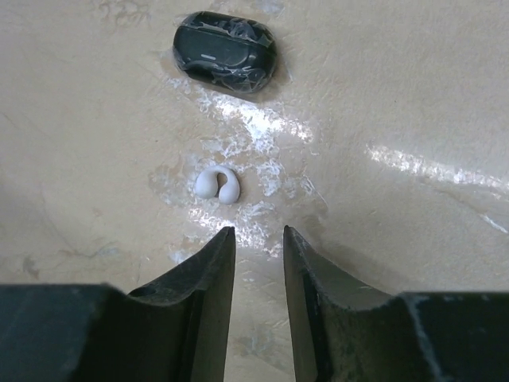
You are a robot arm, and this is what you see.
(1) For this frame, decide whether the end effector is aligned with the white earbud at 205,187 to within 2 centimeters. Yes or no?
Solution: No
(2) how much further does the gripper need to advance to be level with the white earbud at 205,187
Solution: 4.8 centimeters
